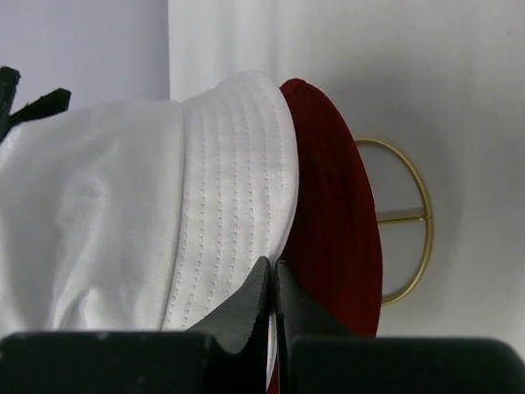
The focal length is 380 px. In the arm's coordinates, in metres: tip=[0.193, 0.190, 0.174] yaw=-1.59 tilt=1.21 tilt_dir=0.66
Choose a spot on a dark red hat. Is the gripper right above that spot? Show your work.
Dark red hat: pixel (333, 249)
Going straight down, the gripper lands at: (354, 252)
Offset right in the image: about -0.006 m
Offset up in the image: about 0.002 m
Image right, in the arm's axes = (cos(yaw), sin(yaw)) = (cos(-1.59), sin(-1.59)) = (-0.019, -1.000)
Image up, in the arm's axes = (-sin(yaw), cos(yaw)) = (1.000, -0.019)
Move = offset right * image right + offset up * image up = -0.006 * (-0.019, -1.000) + 0.002 * (1.000, -0.019) = (0.002, 0.006) m
New position = tip + move = (0.193, 0.190) + (0.002, 0.006) = (0.195, 0.196) m
Length of the move = sqrt(0.002^2 + 0.006^2) = 0.006 m
Lined up (within 0.02 m)? 0.006 < 0.02, so yes
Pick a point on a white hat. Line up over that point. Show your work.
White hat: pixel (83, 249)
Going straight down, the gripper lands at: (354, 252)
Offset right in the image: about -0.077 m
Offset up in the image: about 0.001 m
Image right, in the arm's axes = (cos(yaw), sin(yaw)) = (cos(-1.59), sin(-1.59)) = (-0.019, -1.000)
Image up, in the arm's axes = (-sin(yaw), cos(yaw)) = (1.000, -0.019)
Move = offset right * image right + offset up * image up = -0.077 * (-0.019, -1.000) + 0.001 * (1.000, -0.019) = (0.002, 0.077) m
New position = tip + move = (0.193, 0.190) + (0.002, 0.077) = (0.195, 0.267) m
Length of the move = sqrt(0.002^2 + 0.077^2) = 0.077 m
Lined up to begin with (within 0.02 m)? 0.077 >= 0.02, so no
